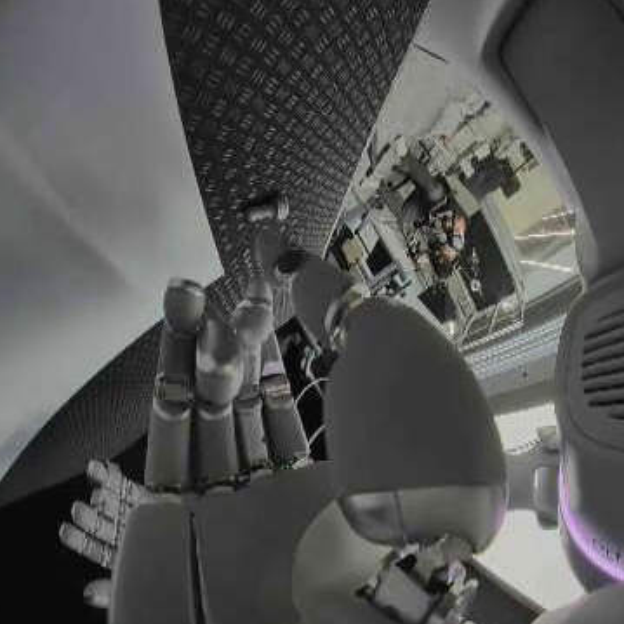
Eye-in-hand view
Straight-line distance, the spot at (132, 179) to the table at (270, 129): 7 cm.
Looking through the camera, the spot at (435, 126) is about 192 cm away.
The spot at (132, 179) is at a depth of 7 cm.
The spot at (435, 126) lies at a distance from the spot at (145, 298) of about 272 cm.
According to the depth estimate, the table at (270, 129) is 11 cm from the camera.
